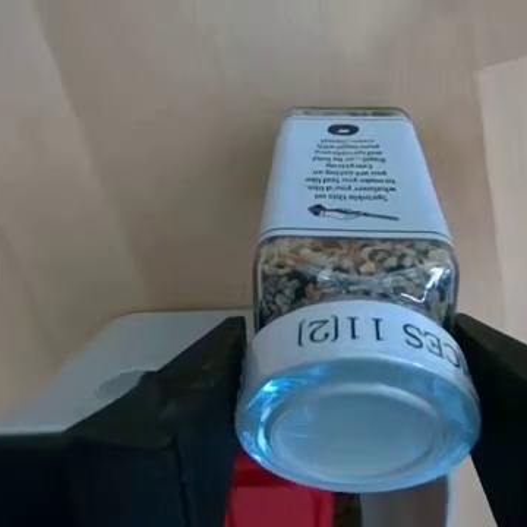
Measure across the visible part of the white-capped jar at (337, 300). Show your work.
Real size ≈ 4.1 cm
Edges: (255, 300), (454, 300)
Size in the image = 454 - 255 = 199 px
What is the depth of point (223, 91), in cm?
17.3
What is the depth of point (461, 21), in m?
0.162
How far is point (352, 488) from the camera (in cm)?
9.4
